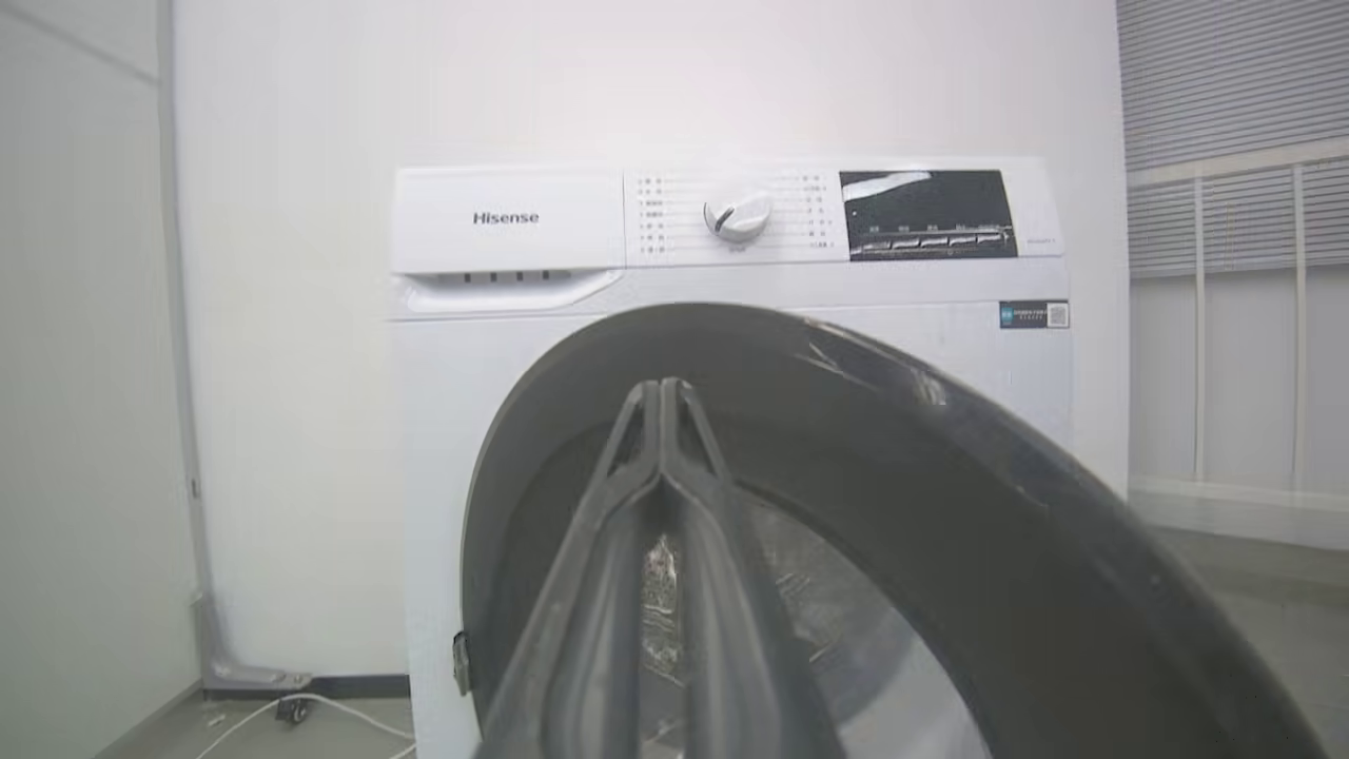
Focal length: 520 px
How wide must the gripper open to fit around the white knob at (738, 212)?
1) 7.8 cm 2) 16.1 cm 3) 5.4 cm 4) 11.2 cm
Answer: 3)
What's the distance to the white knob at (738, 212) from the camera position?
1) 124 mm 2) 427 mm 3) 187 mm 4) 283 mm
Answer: 2)
